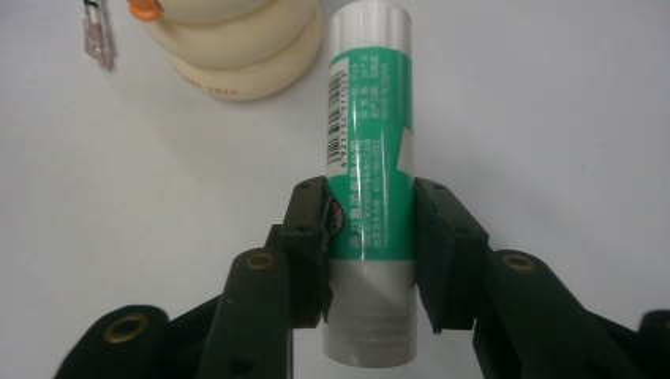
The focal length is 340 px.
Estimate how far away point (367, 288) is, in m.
0.090
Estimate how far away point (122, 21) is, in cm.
25.9
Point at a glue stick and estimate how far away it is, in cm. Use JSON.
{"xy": [370, 327], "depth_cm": 8.8}
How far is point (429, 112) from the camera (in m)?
0.218
